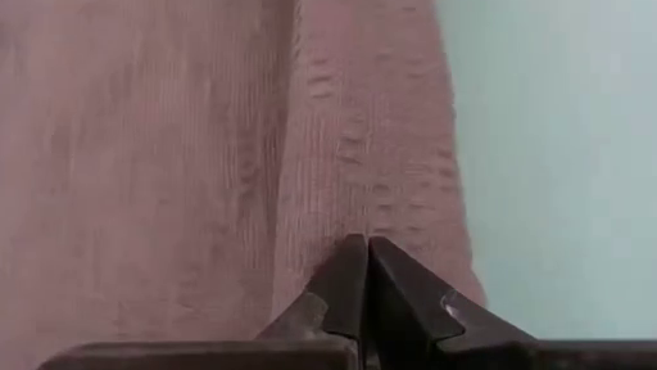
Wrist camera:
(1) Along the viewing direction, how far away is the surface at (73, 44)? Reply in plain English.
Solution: The estimated depth of the surface at (73, 44) from the camera is 16.8 centimetres.
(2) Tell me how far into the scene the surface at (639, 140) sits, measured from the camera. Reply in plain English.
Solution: The range from the camera to the surface at (639, 140) is 17.2 centimetres.
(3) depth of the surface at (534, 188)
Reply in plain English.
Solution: The surface at (534, 188) sits 16.7 centimetres from the camera.
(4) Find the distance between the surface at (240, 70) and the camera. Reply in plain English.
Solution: In camera coordinates, the surface at (240, 70) has a depth of 15.8 centimetres.
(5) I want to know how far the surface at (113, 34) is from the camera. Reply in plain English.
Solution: The distance between the lens and the surface at (113, 34) is 16.7 centimetres.
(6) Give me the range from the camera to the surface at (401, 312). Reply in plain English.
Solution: The camera is separated from the surface at (401, 312) by 7.3 centimetres.
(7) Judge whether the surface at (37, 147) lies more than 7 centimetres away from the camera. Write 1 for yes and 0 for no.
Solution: 1
